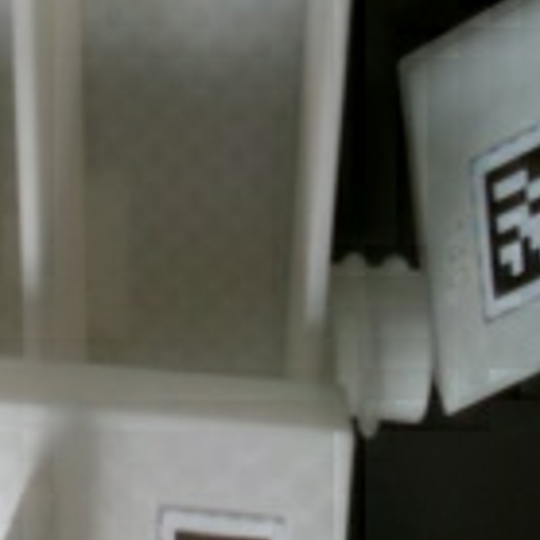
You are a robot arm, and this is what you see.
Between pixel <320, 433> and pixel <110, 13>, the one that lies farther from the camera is pixel <110, 13>.
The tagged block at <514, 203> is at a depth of seventeen centimetres.
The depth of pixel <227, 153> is seventeen centimetres.
